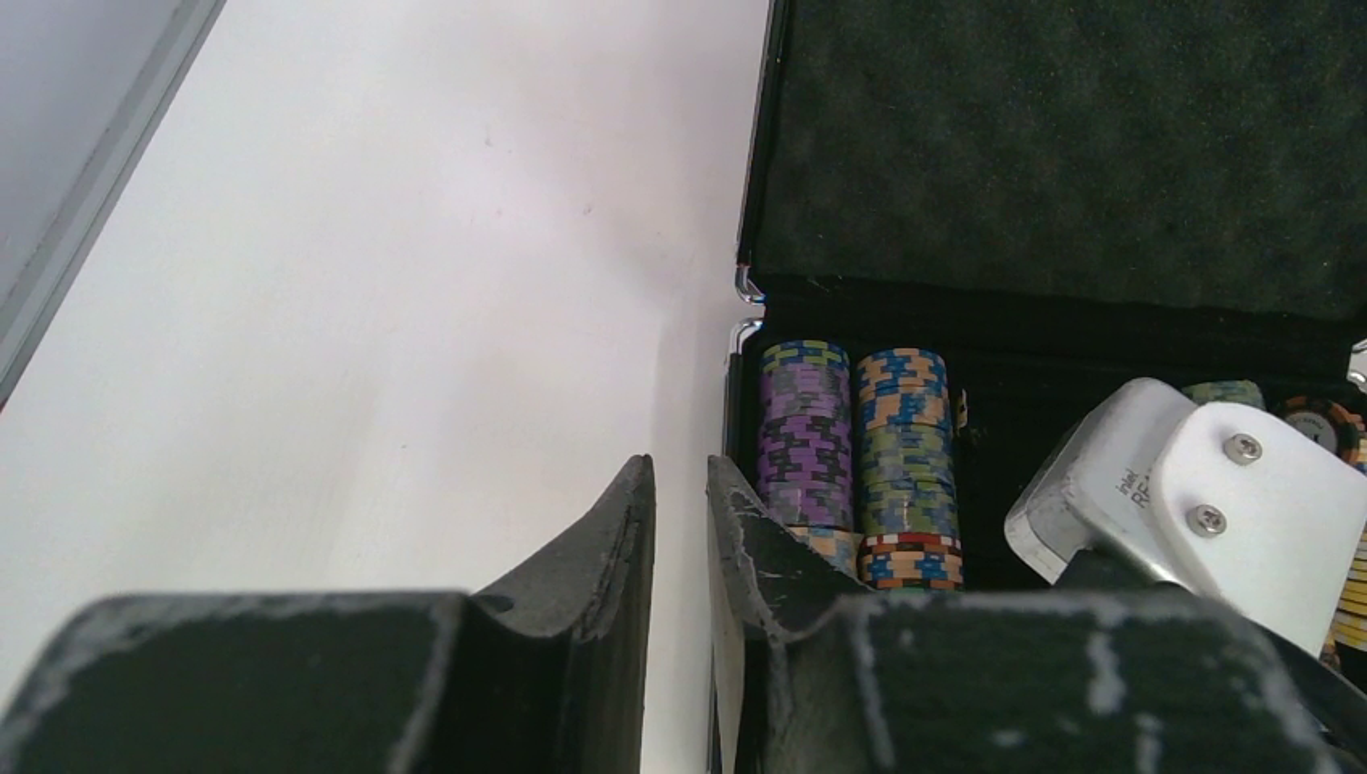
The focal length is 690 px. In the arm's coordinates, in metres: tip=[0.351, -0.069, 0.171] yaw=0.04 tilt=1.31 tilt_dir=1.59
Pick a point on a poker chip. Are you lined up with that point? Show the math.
Poker chip: at (1325, 423)
Spot straight below the gripper: (656, 588)
Error right in the picture ≈ 0.276 m
Error up in the picture ≈ 0.057 m
Picture right, in the arm's axes = (cos(yaw), sin(yaw)) = (cos(0.04), sin(0.04)) = (0.999, 0.040)
Picture up, in the arm's axes = (-sin(yaw), cos(yaw)) = (-0.040, 0.999)
Move = error right · picture right + error up · picture up = 0.276 · (0.999, 0.040) + 0.057 · (-0.040, 0.999) = (0.273, 0.068) m
Target = tip + move = (0.351, -0.069) + (0.273, 0.068) = (0.624, -0.001) m
Length of the move = √(0.273² + 0.068²) = 0.281 m
Lined up (within 0.02 m)? 0.281 ≥ 0.02, so no
